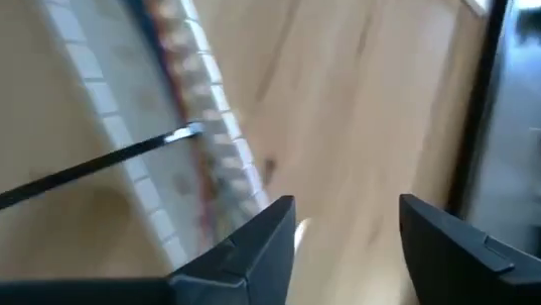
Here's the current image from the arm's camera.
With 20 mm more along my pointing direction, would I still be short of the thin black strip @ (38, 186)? yep
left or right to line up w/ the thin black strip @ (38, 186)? Looks like left.
